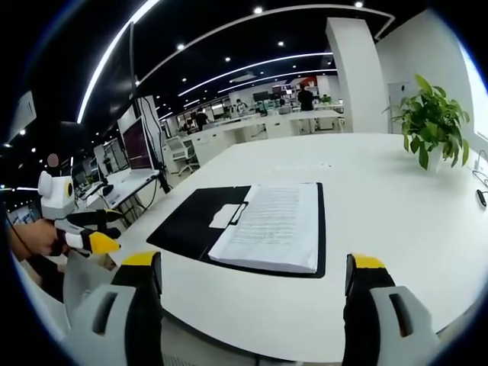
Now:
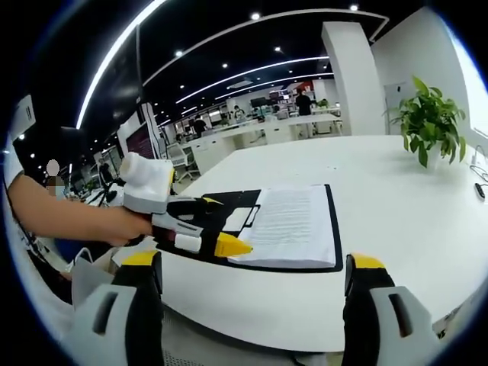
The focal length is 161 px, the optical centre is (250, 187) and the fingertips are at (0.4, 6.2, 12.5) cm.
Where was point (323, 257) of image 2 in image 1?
[302, 261]
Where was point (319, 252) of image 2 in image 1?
[299, 255]
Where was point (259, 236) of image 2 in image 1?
[241, 235]
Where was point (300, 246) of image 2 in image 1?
[280, 248]
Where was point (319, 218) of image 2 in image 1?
[305, 218]
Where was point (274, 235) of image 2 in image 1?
[256, 235]
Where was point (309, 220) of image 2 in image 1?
[294, 220]
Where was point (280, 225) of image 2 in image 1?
[264, 224]
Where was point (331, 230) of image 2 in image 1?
[316, 232]
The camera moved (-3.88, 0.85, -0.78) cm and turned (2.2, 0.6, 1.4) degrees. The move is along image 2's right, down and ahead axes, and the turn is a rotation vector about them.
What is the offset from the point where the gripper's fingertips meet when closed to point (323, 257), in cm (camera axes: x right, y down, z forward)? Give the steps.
Match in image 1: (302, 261)
Lens distortion: too large to triangulate
Estimated depth ~ 24.5 cm
Right of the camera ~ 12.9 cm
Down from the camera ~ 12.4 cm
From the fingertips = (right, down, depth) - fingertips = (12.9, 12.4, 24.5) - (0.4, 6.2, 12.5) = (12.5, 6.2, 12.0) cm
Would the fingertips close on that exact spot? no
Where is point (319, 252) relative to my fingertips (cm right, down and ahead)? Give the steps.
Match in image 1: (299, 255)
Lens distortion: too large to triangulate
Estimated depth ~ 25.9 cm
Right of the camera ~ 12.6 cm
Down from the camera ~ 11.8 cm
From the fingertips = (right, down, depth) - fingertips = (12.6, 11.8, 25.9) - (0.4, 6.2, 12.5) = (12.2, 5.6, 13.4) cm
Would the fingertips close on that exact spot? no
